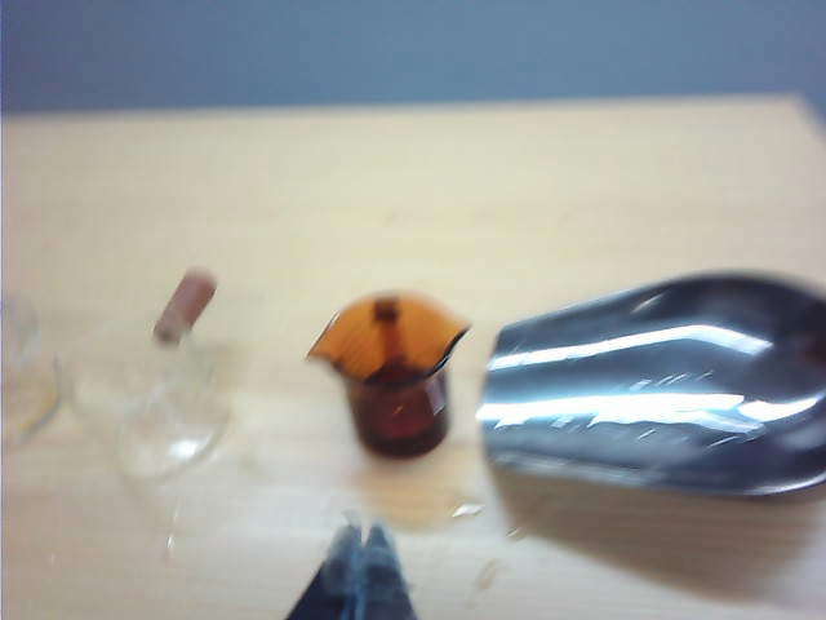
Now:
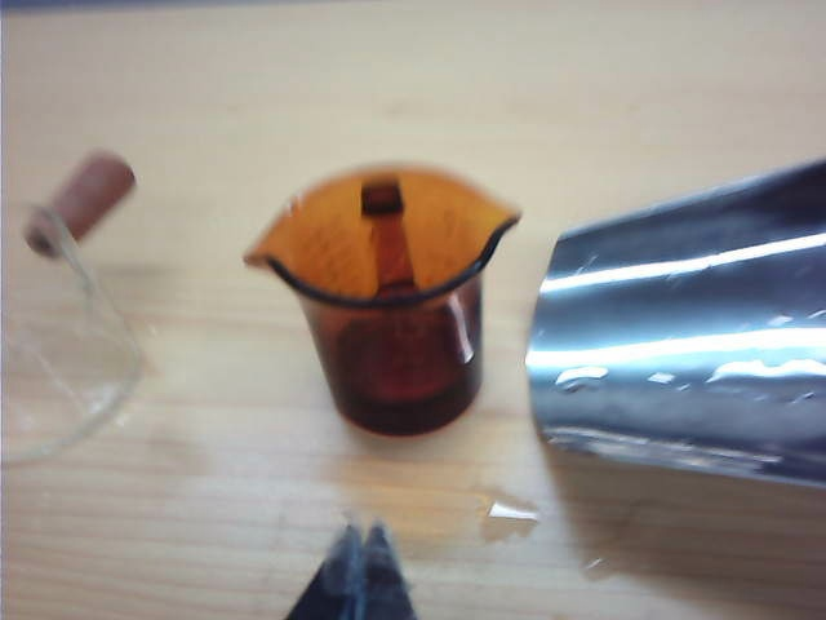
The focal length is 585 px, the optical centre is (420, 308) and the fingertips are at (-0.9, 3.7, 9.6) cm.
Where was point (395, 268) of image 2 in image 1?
[393, 358]
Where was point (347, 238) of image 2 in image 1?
[365, 338]
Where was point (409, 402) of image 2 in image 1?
[404, 439]
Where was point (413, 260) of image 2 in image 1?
[404, 348]
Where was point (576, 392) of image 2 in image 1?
[507, 432]
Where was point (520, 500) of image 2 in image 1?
[473, 496]
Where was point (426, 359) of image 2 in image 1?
[414, 413]
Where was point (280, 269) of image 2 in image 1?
[328, 360]
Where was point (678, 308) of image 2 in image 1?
[575, 377]
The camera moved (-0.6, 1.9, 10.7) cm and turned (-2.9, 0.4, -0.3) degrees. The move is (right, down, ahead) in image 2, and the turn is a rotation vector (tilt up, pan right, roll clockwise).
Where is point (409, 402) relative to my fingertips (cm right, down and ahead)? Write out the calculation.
In image 1: (404, 439)
Lens distortion: small, but the parallax is too slight for a reliable depth
Depth by eye: about 16.4 cm
Right of the camera = (x - centre x) * depth / focal length = (409 - 420) * 16.4 / 585 = -0.3 cm
Down from the camera = (y - centre y) * depth / focal length = (402 - 308) * 16.4 / 585 = 2.6 cm
From the fingertips = (right, down, depth) - fingertips = (-0.3, 2.6, 16.4) - (-0.9, 3.7, 9.6) = (0.6, -1.1, 6.8) cm
Between the fingers? no
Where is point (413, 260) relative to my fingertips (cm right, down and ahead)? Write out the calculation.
In image 1: (404, 348)
Lens distortion: small
Without the rotation = (404, 348) rotated by (2.9, -0.4, 0.3) degrees = (400, 318)
Parallax in y = 318 - 260 = 58 px
Pixels from centre = 318 - 308 = 10 px
Depth = (focal length * move down - pixels from centre * move ahead) / parallax = (585 * 1.9 - 10 * 10.7) / 58 = (1111.5 - 107) / 58 = 1004.5 / 58 = 17.3 cm
Right of the camera = (x - centre x) * depth / focal length = (413 - 420) * 17.3 / 585 = -0.2 cm
Down from the camera = (y - centre y) * depth / focal length = (260 - 308) * 17.3 / 585 = -1.4 cm
From the fingertips = (right, down, depth) - fingertips = (-0.2, -1.4, 17.3) - (-0.9, 3.7, 9.6) = (0.7, -5.1, 7.7) cm
Between the fingers? no
